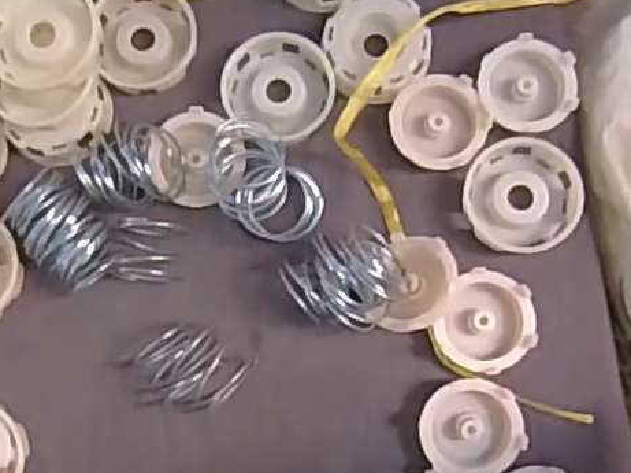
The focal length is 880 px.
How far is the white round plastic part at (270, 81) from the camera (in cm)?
49.6
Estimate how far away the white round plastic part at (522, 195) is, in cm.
48.1
